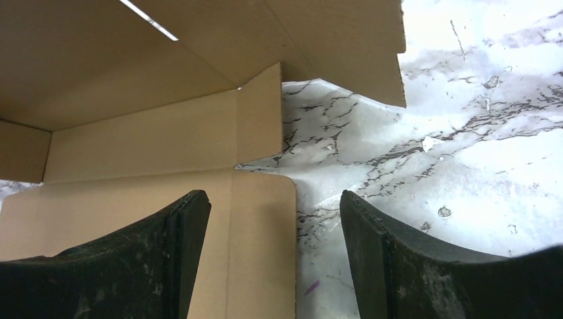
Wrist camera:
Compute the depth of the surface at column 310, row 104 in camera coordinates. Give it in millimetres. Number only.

193

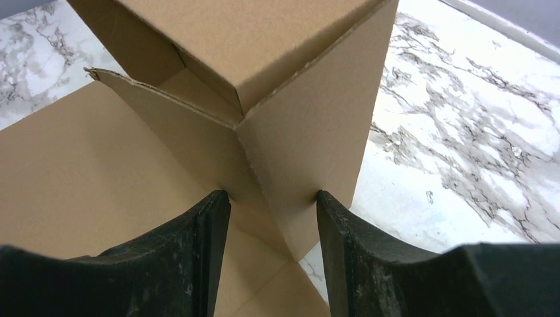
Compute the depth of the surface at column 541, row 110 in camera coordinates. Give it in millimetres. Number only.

293

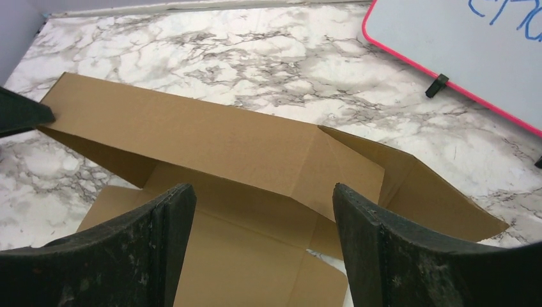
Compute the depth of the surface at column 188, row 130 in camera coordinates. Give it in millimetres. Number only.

213

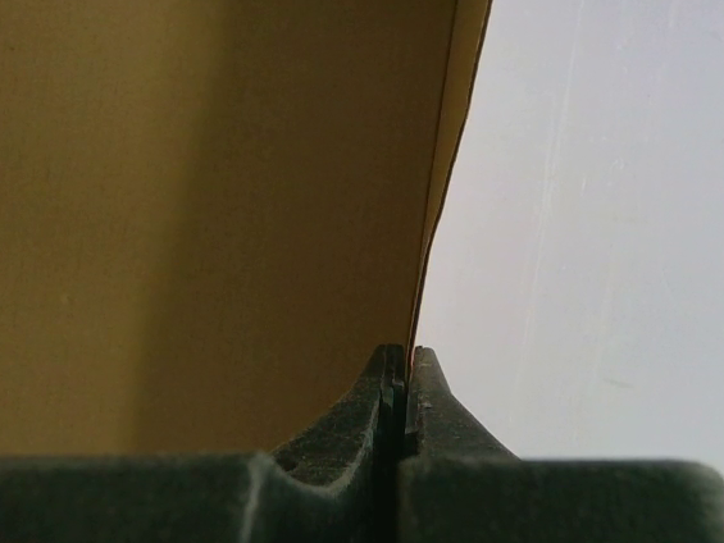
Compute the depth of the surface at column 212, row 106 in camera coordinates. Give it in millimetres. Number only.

168

